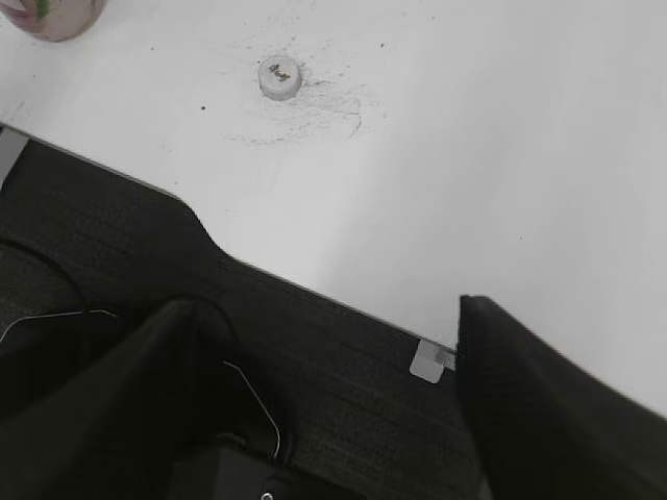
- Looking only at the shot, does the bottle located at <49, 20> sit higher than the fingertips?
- Yes.
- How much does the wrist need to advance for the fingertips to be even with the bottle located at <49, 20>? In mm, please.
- 287 mm.
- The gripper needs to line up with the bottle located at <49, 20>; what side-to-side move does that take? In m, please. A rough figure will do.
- Left: 0.19 m.
